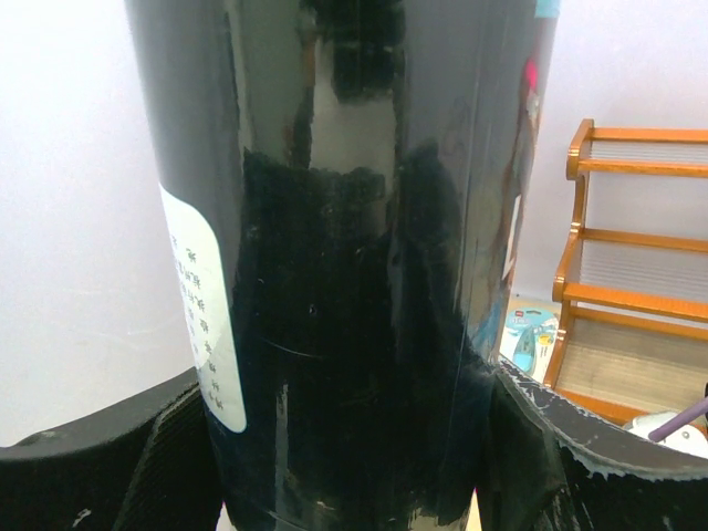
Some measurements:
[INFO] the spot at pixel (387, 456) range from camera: 8.1 centimetres.
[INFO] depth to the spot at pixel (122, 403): 9.6 centimetres.
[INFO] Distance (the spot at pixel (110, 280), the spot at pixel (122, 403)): 26.2 centimetres.
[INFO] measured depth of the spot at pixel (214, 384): 8.5 centimetres.
